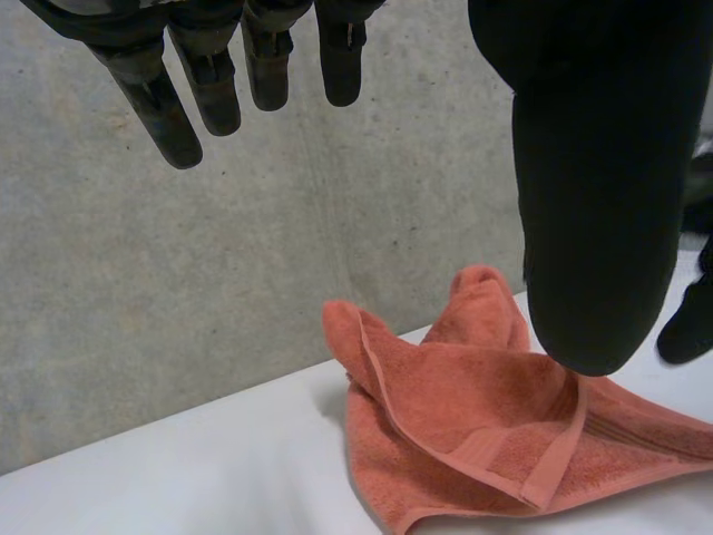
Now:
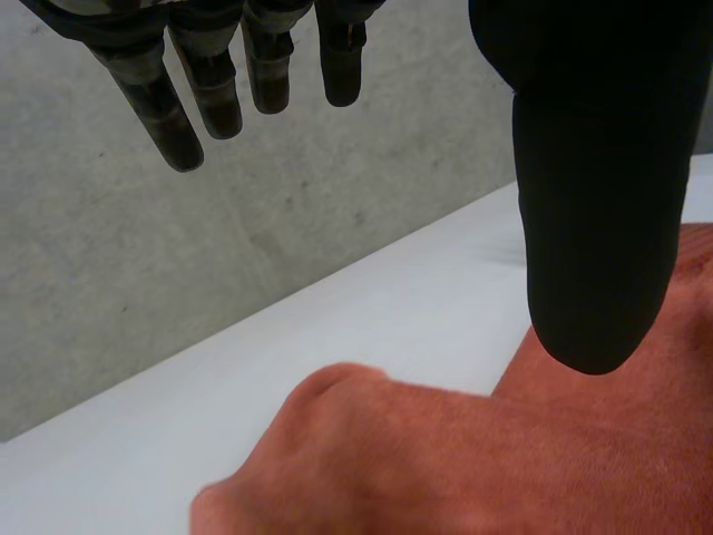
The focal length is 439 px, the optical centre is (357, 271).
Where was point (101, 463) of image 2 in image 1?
[182, 507]
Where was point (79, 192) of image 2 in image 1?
[195, 206]
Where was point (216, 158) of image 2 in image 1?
[331, 191]
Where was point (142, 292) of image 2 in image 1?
[234, 316]
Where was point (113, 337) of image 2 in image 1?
[198, 357]
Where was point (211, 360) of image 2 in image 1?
[296, 403]
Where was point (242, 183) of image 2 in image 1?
[352, 219]
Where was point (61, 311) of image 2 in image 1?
[155, 323]
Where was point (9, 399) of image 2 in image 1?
[89, 404]
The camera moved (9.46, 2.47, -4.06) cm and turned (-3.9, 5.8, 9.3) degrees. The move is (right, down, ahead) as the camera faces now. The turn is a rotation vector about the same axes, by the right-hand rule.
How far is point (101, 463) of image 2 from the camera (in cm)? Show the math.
In image 1: (182, 507)
Lens distortion: small
Corrected for the turn = (182, 507) rotated by (3.9, -5.8, -9.3) degrees = (175, 507)
Shift in x = 175 - 101 = 74 px
Pixels from centre = 175 - 357 = -182 px
Depth = (focal length * move right - pixels from centre * move ahead) / shift = (439 * 9.46 - (-182) * (-4.06)) / 74 = (4152.94 - 738.92) / 74 = 3414.02 / 74 = 46.1 cm
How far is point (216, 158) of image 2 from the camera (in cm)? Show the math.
In image 1: (331, 191)
Lens distortion: small
Corrected for the turn = (331, 191) rotated by (3.9, -5.8, -9.3) degrees = (270, 168)
Shift in x = 270 - 216 = 54 px
Pixels from centre = 270 - 357 = -87 px
Depth = (focal length * move right - pixels from centre * move ahead) / shift = (439 * 9.46 - (-87) * (-4.06)) / 54 = (4152.94 - 353.22) / 54 = 3799.72 / 54 = 70.4 cm
